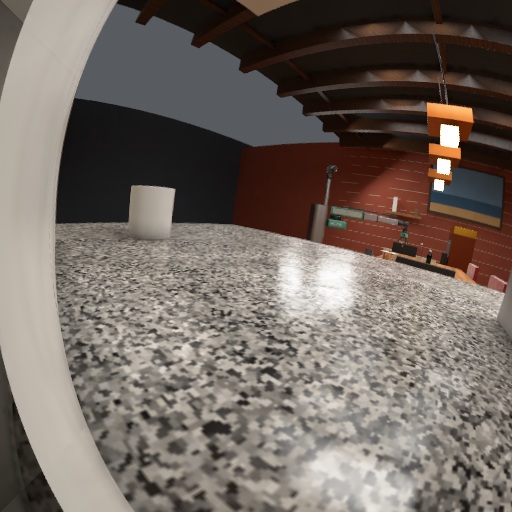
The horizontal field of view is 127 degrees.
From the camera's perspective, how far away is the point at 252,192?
6.845 metres

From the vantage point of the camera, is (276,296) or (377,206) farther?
(377,206)

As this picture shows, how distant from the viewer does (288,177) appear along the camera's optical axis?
596.7 centimetres

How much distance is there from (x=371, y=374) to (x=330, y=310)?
0.100m

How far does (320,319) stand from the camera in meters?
0.195

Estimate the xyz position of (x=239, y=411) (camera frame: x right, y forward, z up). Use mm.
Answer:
(-7, 88, -70)

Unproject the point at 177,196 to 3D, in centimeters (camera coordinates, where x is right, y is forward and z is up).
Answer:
(-208.6, 576.6, 158.1)

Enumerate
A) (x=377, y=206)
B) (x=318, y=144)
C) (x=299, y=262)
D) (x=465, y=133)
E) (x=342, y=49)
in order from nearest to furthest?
1. (x=299, y=262)
2. (x=465, y=133)
3. (x=342, y=49)
4. (x=377, y=206)
5. (x=318, y=144)

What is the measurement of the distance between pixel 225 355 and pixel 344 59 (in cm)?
304.1

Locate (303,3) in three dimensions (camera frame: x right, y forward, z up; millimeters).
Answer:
(409, 1094, 2173)

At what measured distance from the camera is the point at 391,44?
130.7 centimetres

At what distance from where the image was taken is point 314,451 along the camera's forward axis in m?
0.067

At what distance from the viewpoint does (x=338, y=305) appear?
233mm

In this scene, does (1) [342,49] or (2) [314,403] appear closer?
(2) [314,403]

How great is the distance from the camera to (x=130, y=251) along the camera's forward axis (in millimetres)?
335

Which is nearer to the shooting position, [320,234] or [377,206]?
[320,234]

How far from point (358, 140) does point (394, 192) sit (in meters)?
1.344

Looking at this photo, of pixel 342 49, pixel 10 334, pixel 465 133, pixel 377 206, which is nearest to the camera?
pixel 10 334

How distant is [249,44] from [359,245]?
14.522 ft

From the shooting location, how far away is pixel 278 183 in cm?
619.8

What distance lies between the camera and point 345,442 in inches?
2.79

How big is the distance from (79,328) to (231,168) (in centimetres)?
735.9

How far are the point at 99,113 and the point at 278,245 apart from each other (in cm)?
555.7
